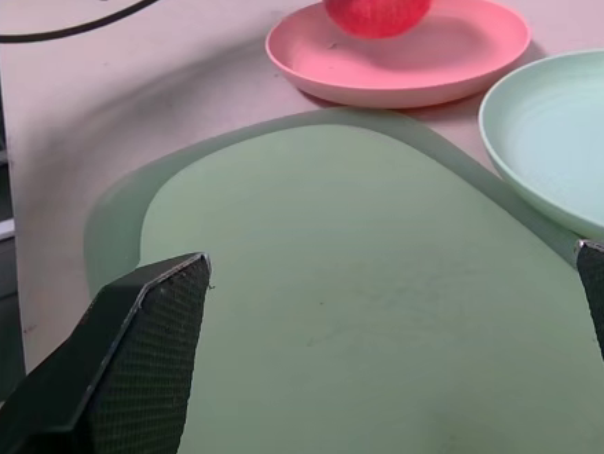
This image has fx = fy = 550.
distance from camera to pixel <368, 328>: 8.9 inches.
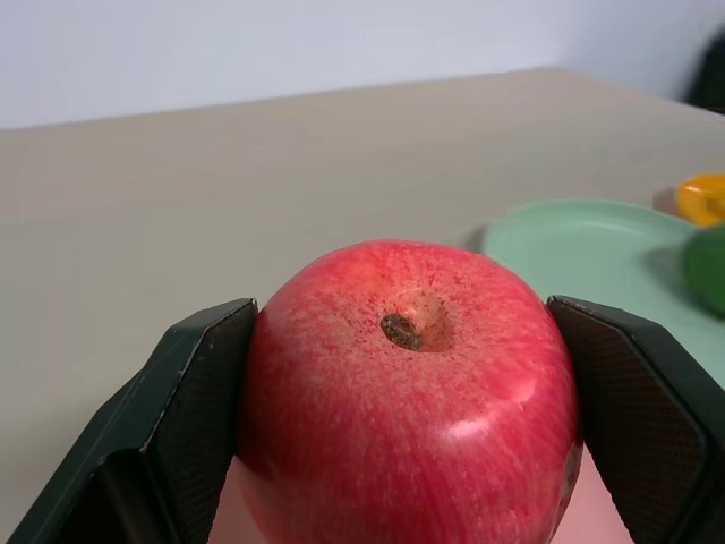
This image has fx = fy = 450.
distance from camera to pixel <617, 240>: 12.9 inches.
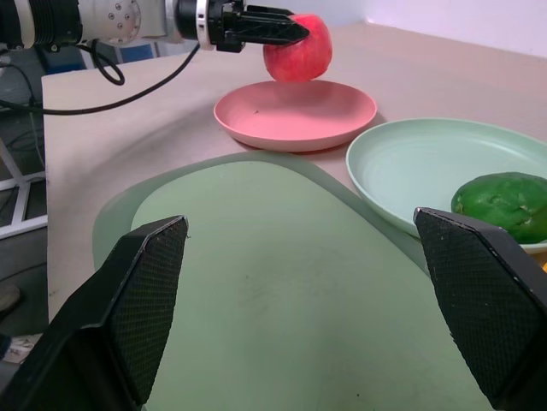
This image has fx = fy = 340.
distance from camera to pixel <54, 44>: 12.7 inches.
